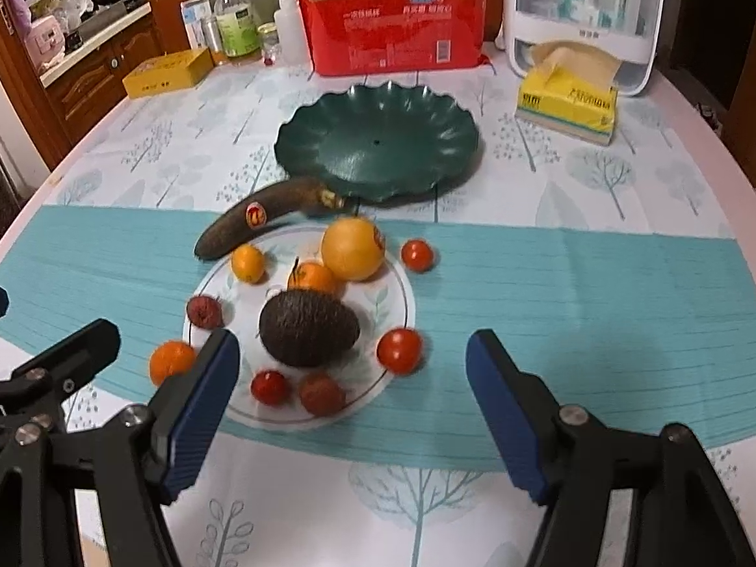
Input: Work out the camera-relative left/right, up/down and forward/back move that takes the bigger yellow-orange fruit at (352, 244) to the spot where the orange at (172, 358) is. Measure in inches.
Output: 5.4 left, 3.4 down, 1.9 back
Input: Is the dark avocado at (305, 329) farther from the camera than the dark green scalloped plate at (378, 144)? Answer farther if so, closer if not.
Output: closer
Input: In terms of the image's left and right, which way does the dark green scalloped plate at (378, 144) go to reach the orange at (172, 358)?
Output: left
Input: Assess: is the bigger yellow-orange fruit at (352, 244) too wide for a finger spread of 1 inch?
Output: Yes.
Input: relative to the dark avocado, is the orange at (172, 358) left or right in the picture?
Output: left
Input: in the photo, does the bigger yellow-orange fruit at (352, 244) have to go down or up to get to the dark green scalloped plate at (378, 144)?
Output: up
